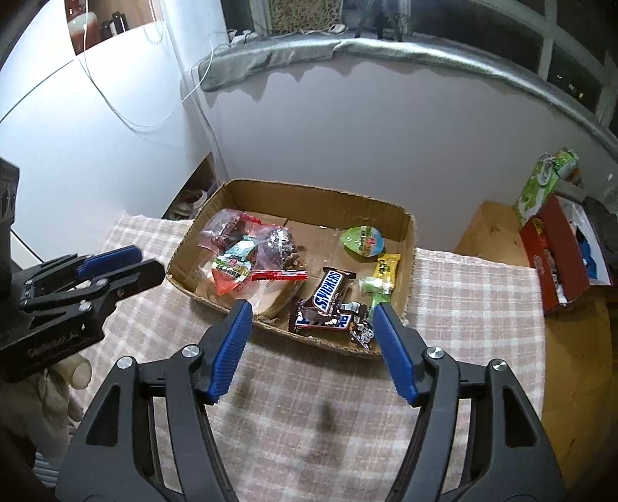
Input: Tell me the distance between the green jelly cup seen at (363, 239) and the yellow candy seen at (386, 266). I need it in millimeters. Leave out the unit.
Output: 42
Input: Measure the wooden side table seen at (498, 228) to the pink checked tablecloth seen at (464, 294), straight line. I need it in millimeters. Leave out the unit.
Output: 537
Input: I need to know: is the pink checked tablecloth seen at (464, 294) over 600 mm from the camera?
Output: No
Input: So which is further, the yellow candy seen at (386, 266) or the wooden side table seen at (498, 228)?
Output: wooden side table
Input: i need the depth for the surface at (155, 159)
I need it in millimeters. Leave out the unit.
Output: 511
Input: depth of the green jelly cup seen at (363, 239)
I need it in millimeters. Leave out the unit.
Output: 276
